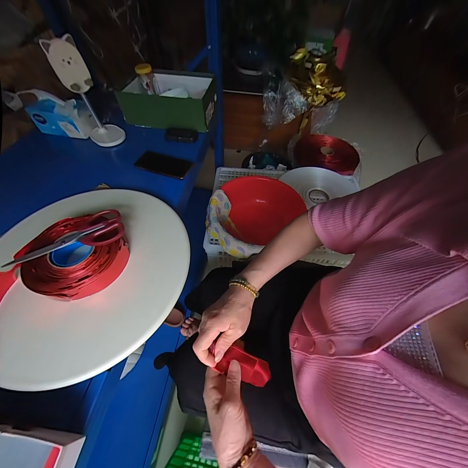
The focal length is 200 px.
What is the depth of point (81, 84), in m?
0.55
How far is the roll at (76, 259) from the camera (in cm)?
39.8
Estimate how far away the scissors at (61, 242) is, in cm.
39.6
